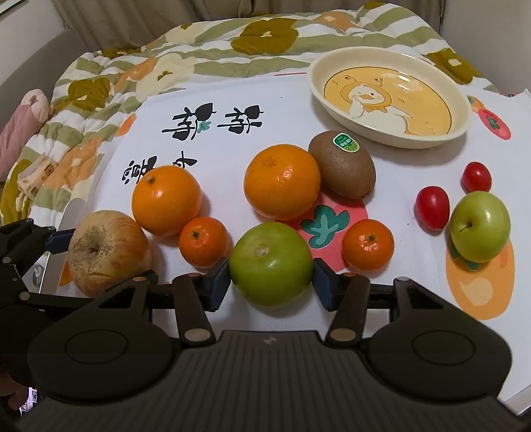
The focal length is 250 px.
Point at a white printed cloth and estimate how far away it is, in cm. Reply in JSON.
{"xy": [232, 100], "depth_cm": 30.2}
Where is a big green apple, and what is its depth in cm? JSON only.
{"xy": [270, 264], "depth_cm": 12.2}
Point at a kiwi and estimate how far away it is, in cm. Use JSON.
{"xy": [342, 164], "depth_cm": 17.8}
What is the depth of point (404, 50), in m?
0.592
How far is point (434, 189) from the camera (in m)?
0.165
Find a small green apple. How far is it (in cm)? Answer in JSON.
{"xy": [480, 226], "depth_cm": 12.6}
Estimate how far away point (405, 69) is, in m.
0.274
